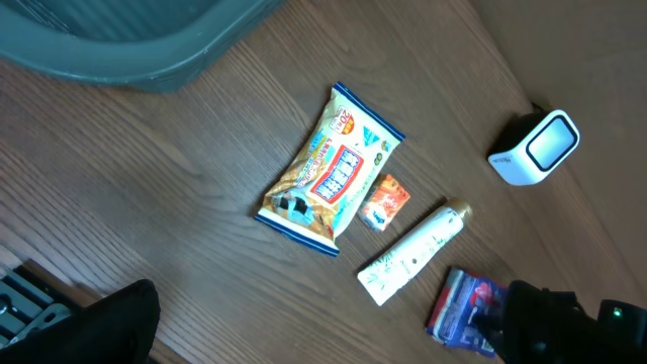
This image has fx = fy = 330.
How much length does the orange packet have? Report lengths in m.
0.078 meters
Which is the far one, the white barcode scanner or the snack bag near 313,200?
the white barcode scanner
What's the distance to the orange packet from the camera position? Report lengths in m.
0.497 meters
